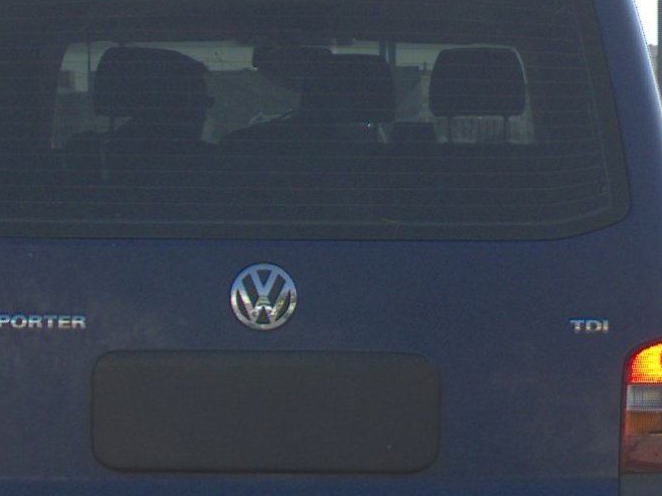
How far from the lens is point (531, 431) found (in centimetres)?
672

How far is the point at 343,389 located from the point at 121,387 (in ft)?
1.41

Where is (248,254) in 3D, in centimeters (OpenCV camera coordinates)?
(-16, 1, 667)

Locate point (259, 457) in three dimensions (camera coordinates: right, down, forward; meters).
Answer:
(-0.14, 0.41, 6.76)

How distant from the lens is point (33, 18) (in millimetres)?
6808

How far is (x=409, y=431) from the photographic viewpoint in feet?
22.1

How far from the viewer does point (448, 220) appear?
6675 millimetres

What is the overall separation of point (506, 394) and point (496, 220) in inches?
13.7

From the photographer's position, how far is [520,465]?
263 inches

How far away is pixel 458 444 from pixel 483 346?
0.65 feet

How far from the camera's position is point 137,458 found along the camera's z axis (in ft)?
22.1

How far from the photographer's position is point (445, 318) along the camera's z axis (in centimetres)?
665

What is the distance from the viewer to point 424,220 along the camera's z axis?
6696mm

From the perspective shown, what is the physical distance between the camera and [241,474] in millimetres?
6643

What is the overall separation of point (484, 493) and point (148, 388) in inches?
27.2

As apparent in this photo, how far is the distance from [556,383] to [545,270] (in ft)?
0.78

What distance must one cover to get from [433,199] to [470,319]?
0.24 m

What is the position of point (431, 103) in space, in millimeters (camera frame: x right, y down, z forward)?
(199, -285, 6761)
